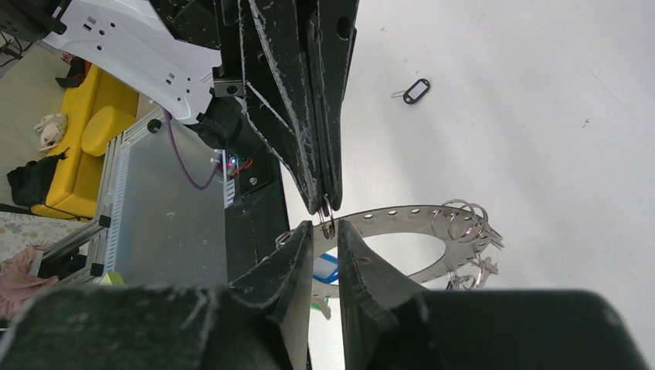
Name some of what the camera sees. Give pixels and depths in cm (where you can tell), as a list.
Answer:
- table [541,116]: 40.2 cm
- keyring [402,218]

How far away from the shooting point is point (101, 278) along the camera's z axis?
2.401 ft

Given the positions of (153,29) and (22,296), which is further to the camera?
(22,296)

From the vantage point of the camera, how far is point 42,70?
265.7 cm

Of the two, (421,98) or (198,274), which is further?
(198,274)

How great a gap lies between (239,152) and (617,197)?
549 millimetres

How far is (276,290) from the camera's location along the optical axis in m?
0.074

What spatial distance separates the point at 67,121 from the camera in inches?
95.25

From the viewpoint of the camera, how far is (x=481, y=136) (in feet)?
1.409

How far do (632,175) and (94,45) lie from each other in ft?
2.038

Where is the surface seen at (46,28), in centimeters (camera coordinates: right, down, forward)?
(-31.0, -17.7, 36.5)

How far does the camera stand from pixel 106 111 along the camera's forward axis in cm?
225.5

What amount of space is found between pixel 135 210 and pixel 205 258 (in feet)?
0.996

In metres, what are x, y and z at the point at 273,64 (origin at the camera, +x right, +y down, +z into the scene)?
(-0.023, -0.053, 0.142)

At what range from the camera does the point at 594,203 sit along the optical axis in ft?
1.122

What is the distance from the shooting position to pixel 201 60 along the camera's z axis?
52.0cm

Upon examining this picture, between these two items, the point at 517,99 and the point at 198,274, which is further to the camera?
the point at 198,274

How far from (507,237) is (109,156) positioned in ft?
3.390
